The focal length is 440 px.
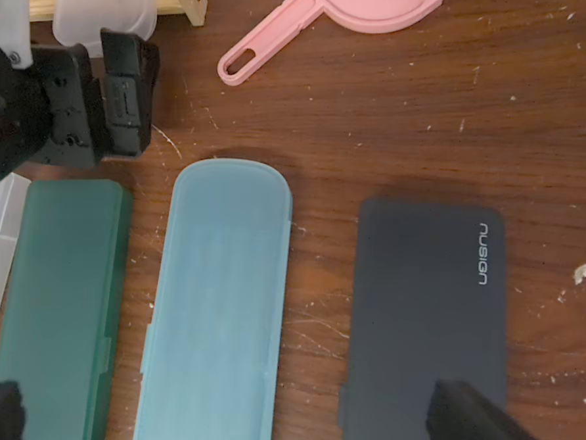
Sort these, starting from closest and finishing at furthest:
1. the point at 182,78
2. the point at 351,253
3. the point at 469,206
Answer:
the point at 469,206
the point at 351,253
the point at 182,78

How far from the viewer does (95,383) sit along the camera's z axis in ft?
0.837

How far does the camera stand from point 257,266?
0.861 feet

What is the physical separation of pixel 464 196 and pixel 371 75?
8.7 cm

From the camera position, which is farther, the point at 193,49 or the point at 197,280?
the point at 193,49

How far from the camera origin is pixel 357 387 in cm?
23.9

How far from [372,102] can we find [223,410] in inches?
7.49

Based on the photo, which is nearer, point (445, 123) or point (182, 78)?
point (445, 123)

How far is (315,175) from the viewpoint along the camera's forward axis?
283mm

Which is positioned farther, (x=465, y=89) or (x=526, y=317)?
(x=465, y=89)

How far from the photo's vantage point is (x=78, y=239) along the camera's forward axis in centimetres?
27.0

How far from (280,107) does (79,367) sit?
0.643ft

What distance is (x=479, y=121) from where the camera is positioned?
27.8cm

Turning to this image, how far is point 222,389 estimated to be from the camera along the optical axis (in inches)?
9.90

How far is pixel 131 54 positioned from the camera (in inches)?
9.14

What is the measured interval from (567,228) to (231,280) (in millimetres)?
177

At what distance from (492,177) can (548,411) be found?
0.108 m

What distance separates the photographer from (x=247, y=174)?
271 millimetres

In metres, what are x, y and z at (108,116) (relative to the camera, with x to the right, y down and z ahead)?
(-0.109, -0.057, 0.241)

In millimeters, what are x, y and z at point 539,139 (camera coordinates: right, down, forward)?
(132, -44, 273)

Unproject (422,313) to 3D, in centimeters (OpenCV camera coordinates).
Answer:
(6.0, 4.0, 24.1)

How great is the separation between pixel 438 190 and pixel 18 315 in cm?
26.6

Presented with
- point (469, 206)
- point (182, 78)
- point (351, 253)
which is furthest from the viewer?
point (182, 78)
